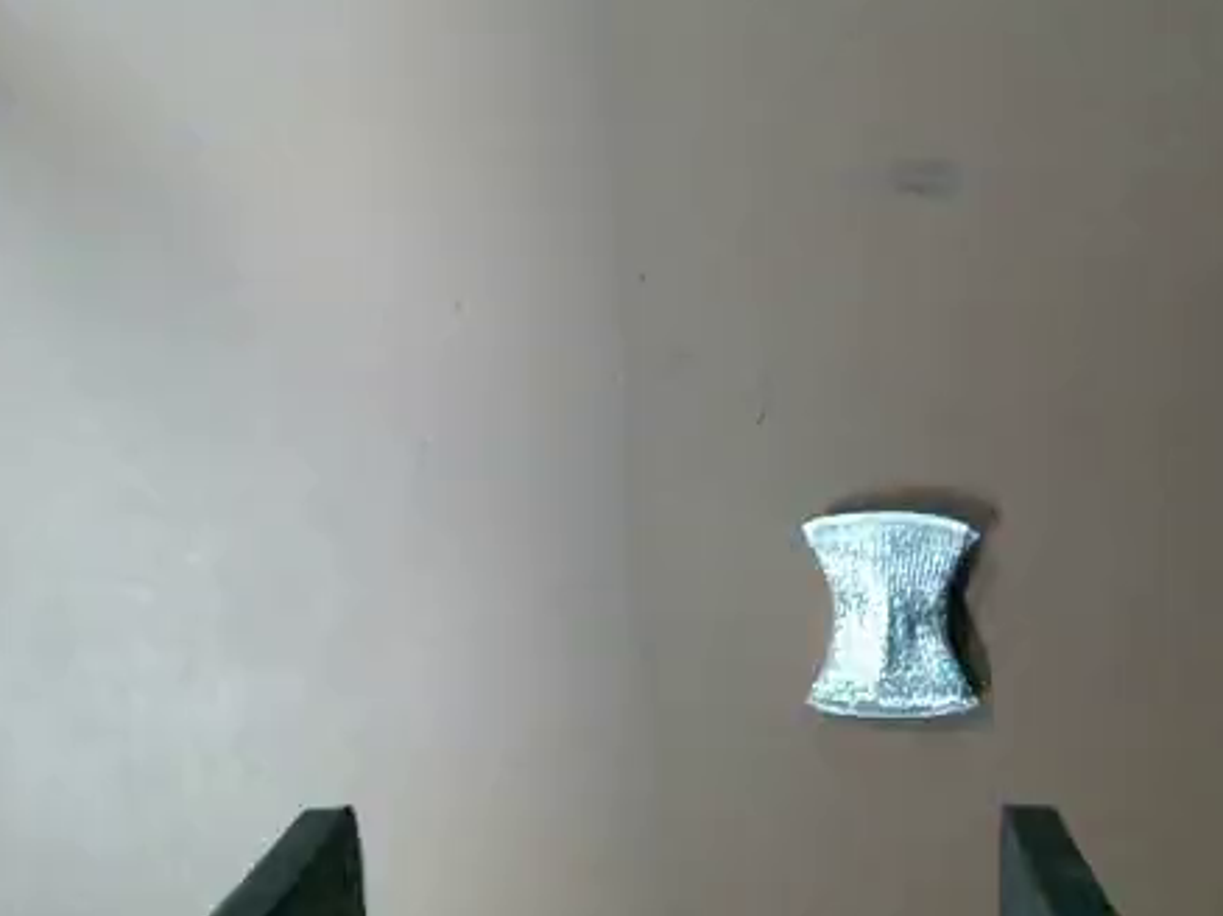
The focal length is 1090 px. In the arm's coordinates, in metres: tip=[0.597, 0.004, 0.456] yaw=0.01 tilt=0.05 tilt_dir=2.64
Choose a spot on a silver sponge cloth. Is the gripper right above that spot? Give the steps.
Silver sponge cloth: pixel (892, 562)
Going straight down, the gripper lands at: (769, 462)
Offset right in the image ≈ 0.066 m
Offset up in the image ≈ -0.054 m
Image right, in the arm's axes = (cos(yaw), sin(yaw)) = (cos(0.01), sin(0.01)) = (1.000, 0.010)
Image up, in the arm's axes = (-sin(yaw), cos(yaw)) = (-0.010, 1.000)
Move = offset right · image right + offset up · image up = 0.066 · (1.000, 0.010) + (-0.054) · (-0.010, 1.000) = (0.067, -0.053) m
New position = tip + move = (0.597, 0.004) + (0.067, -0.053) = (0.664, -0.049) m
Distance to move = √(0.067² + (-0.053)²) = 0.085 m
Lined up (within 0.02 m)? 0.085 ≥ 0.02, so no
